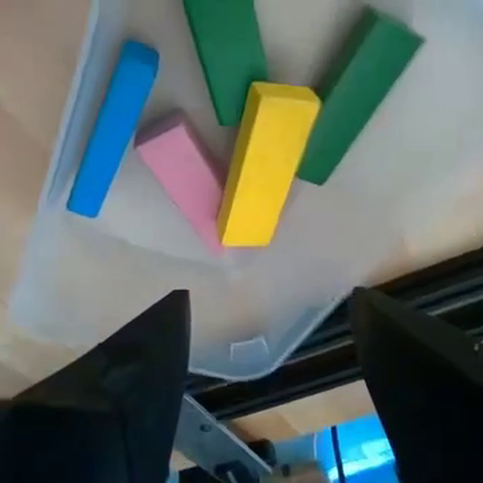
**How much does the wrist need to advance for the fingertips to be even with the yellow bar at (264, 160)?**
About 8.7 cm, forward only.

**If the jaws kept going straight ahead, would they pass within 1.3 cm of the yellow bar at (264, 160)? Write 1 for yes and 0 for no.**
0

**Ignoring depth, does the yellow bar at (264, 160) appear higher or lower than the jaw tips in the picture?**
The yellow bar at (264, 160) is higher in the picture.

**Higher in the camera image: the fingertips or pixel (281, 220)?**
Pixel (281, 220) is higher in the camera image.

